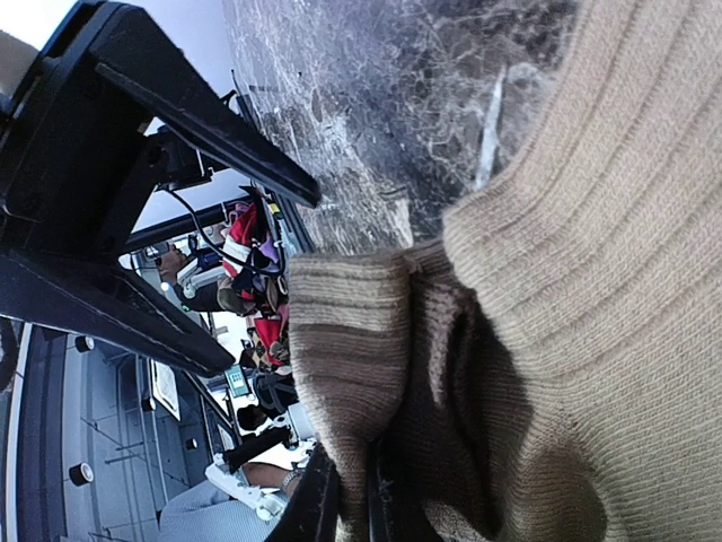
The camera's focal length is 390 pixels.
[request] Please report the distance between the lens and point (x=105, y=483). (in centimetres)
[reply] About 239.2 centimetres
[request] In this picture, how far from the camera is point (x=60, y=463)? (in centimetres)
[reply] About 211.9 centimetres
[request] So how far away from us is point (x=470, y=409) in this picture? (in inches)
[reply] About 2.8 inches
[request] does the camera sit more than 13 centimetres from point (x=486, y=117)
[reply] No
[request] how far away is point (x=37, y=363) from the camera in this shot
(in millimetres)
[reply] About 2357 millimetres
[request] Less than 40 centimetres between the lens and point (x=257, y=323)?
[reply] No
